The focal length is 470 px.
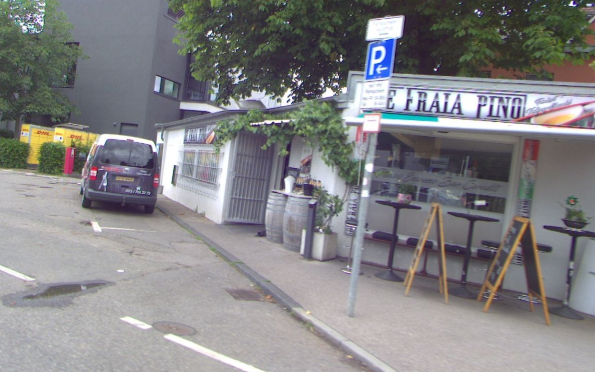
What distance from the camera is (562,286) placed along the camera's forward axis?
786 cm

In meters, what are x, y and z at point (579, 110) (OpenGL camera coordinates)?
(4.29, 1.12, -7.79)

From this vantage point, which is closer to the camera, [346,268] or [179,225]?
[346,268]

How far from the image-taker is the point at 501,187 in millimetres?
8163

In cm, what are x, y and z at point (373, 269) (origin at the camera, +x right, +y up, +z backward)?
(123, -132, -804)

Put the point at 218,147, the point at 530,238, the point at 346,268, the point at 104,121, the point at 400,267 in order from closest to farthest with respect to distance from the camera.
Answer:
the point at 530,238
the point at 346,268
the point at 400,267
the point at 218,147
the point at 104,121

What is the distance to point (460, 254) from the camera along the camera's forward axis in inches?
312

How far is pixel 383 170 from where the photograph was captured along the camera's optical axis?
8.72 m

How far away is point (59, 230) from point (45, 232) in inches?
15.8

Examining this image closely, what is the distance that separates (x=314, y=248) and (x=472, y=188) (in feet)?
9.18

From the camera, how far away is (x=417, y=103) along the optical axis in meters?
8.34

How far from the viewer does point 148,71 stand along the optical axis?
1030 inches

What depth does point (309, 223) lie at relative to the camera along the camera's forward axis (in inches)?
331

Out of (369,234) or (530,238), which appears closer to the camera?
(530,238)

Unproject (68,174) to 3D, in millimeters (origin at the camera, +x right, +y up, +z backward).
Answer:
(-10363, 483, -20335)

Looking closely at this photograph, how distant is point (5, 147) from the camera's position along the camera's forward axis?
2105 centimetres

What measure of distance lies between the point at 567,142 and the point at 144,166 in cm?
886

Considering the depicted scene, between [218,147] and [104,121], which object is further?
[104,121]

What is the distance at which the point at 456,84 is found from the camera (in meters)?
8.20

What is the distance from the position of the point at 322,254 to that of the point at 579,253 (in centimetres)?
387

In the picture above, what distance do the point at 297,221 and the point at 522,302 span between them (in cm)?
359

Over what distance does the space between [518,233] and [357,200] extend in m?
2.74

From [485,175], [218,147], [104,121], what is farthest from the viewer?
[104,121]
